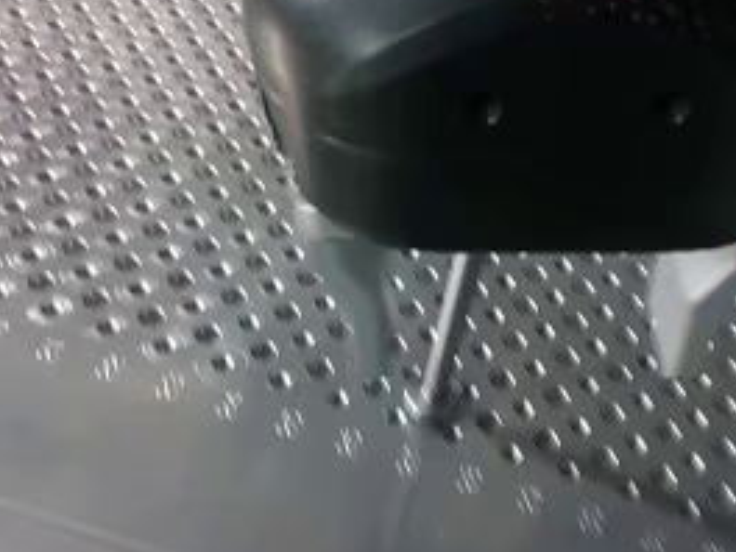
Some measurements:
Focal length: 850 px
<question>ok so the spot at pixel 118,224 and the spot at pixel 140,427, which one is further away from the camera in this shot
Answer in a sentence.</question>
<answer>As for the spot at pixel 118,224 and the spot at pixel 140,427, the farther away is the spot at pixel 118,224.</answer>
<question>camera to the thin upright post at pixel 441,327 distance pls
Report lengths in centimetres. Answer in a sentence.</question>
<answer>From the lens, the thin upright post at pixel 441,327 is about 25.2 cm away.</answer>
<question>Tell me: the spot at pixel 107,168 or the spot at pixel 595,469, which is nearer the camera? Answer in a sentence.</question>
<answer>Of the spot at pixel 107,168 and the spot at pixel 595,469, the camera is closer to the spot at pixel 595,469.</answer>
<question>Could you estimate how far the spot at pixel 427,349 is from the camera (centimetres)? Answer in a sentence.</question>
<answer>Seen from the camera, the spot at pixel 427,349 lies at a depth of 29.9 cm.</answer>
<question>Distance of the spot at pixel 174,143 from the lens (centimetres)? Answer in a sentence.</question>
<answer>The scene depth at the spot at pixel 174,143 is 36.8 cm.</answer>
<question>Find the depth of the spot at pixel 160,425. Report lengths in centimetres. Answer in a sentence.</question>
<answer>Relative to the camera, the spot at pixel 160,425 sits at a depth of 26.6 cm.</answer>
